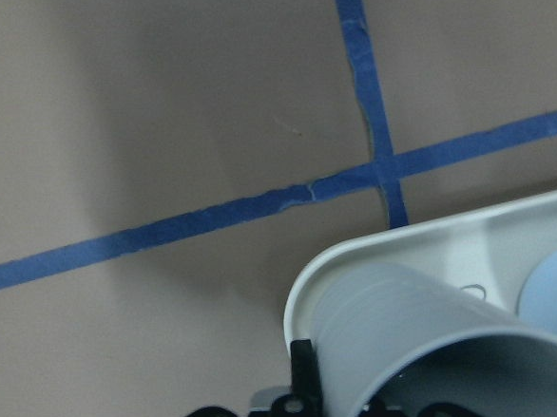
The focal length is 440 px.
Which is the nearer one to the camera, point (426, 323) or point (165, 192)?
point (426, 323)

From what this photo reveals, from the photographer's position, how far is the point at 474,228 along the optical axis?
0.18 metres

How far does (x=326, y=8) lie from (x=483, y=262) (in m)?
0.12

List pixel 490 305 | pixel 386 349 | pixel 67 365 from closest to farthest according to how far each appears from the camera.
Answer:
pixel 386 349, pixel 490 305, pixel 67 365

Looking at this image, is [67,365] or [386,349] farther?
[67,365]

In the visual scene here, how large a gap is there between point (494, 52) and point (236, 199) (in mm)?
118

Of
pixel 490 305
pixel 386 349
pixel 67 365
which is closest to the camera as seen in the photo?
pixel 386 349

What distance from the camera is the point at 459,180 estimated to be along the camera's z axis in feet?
0.60

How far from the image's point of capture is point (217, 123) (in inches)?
6.68

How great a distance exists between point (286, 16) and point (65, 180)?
0.10 meters

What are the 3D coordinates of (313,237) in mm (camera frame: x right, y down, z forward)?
(14, 12, 181)

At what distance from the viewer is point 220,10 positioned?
0.16 metres

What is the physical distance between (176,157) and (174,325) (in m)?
0.07

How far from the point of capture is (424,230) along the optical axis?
0.17 meters

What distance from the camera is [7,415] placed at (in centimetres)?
18.5

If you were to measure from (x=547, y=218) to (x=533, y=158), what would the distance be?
0.03 meters

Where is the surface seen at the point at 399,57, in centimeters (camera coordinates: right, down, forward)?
(4.7, -5.9, 17.1)

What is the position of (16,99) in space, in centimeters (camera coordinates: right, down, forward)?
(-9.6, -4.0, 16.2)

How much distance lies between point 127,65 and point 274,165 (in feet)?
0.22

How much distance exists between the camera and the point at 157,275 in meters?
0.18

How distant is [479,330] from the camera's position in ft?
0.39

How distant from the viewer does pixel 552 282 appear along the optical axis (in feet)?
0.61
